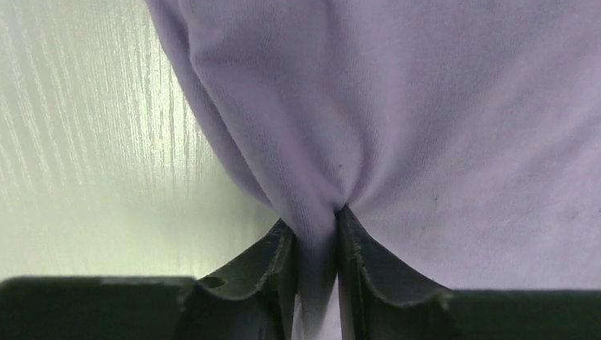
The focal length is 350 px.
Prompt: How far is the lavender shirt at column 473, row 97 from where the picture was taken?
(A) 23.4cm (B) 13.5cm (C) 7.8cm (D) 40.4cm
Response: B

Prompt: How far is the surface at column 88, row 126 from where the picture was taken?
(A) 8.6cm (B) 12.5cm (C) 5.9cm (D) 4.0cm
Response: B

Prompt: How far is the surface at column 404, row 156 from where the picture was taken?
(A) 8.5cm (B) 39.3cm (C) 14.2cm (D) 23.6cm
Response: C

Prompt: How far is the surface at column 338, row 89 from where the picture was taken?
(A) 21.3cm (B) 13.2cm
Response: B

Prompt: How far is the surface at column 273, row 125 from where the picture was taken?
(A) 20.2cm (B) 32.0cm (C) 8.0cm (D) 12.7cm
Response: D

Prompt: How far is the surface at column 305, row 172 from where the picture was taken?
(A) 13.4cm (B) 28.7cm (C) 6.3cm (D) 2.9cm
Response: A

